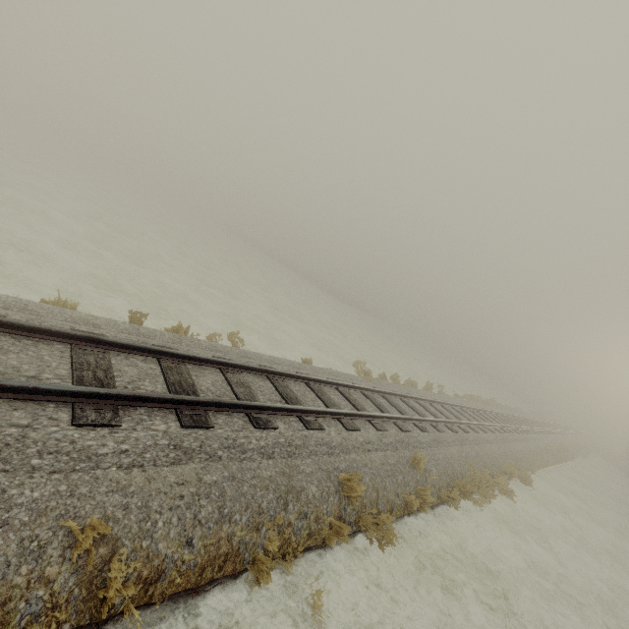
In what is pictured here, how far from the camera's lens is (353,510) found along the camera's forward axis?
19.5ft

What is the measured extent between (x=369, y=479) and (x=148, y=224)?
2740 cm

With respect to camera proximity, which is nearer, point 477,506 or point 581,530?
point 477,506

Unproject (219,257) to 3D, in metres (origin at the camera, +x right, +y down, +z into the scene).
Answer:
(-9.21, -5.58, 30.53)

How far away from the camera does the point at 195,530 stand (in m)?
3.84

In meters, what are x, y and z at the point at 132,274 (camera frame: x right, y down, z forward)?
(-8.08, -1.76, 13.95)

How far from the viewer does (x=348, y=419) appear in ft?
27.3

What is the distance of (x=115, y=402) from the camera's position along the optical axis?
455 centimetres

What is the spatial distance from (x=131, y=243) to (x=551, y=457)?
3064 cm

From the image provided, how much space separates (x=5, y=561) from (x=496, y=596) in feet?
29.2

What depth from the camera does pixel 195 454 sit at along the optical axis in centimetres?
467

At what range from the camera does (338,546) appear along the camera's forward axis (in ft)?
18.1

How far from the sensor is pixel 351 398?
32.6 feet

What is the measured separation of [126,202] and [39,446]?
3381 centimetres

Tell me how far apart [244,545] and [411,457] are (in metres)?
5.88

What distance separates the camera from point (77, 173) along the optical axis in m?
31.5

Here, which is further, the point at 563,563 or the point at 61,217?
the point at 61,217

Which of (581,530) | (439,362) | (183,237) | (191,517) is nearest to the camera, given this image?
(191,517)

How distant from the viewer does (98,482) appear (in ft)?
11.9

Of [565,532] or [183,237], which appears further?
[183,237]

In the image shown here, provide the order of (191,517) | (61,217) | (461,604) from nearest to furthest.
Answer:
(191,517) < (461,604) < (61,217)

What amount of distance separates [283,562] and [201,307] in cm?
1186

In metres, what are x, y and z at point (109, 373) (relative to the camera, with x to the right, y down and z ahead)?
(-3.31, 0.96, 5.07)
